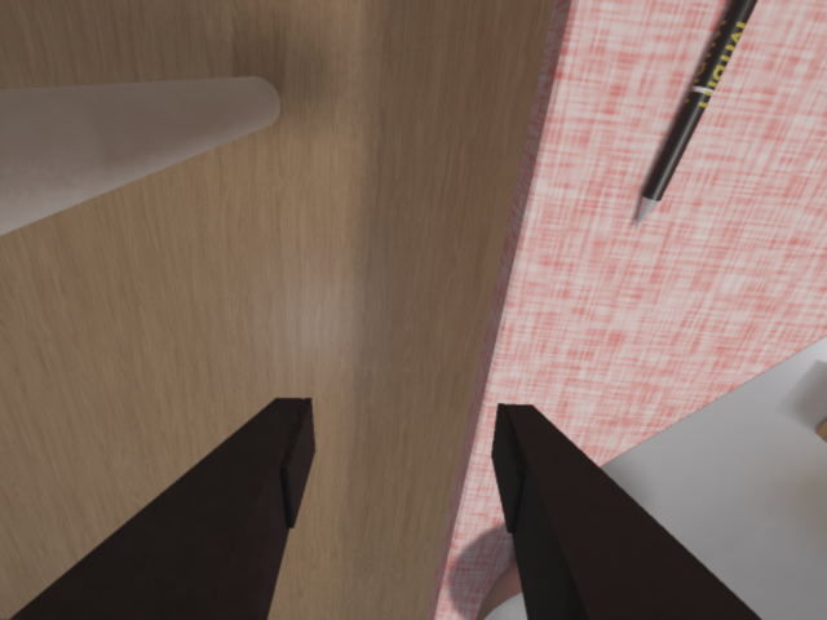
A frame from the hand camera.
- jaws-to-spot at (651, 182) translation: 10.2 cm right; 4.5 cm up; 10.2 cm forward
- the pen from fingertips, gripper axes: 11.1 cm right; 7.5 cm up; 9.9 cm forward
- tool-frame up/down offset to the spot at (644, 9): 10.6 cm up
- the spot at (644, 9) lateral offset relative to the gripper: 8.7 cm right
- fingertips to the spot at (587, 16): 16.2 cm
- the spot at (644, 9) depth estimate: 17.0 cm
